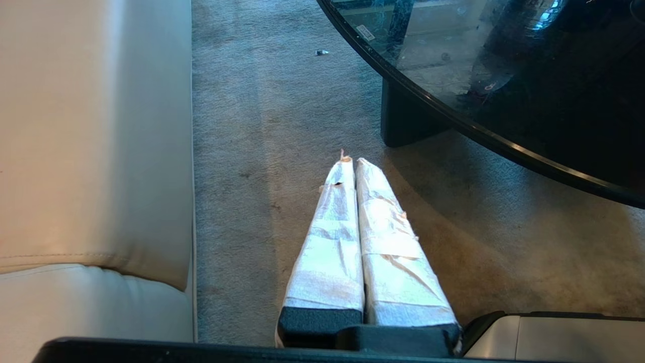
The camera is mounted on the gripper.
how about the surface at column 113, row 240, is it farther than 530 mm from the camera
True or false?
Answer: false
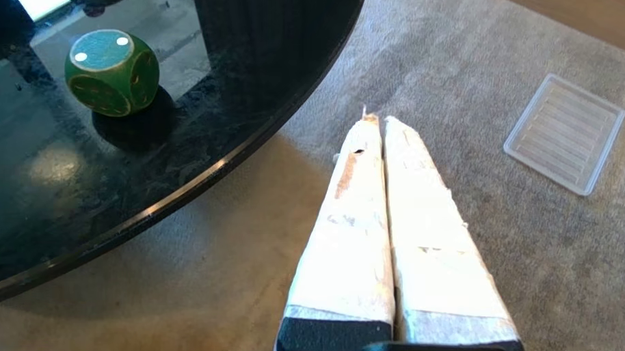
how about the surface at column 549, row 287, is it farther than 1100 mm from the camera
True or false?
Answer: false
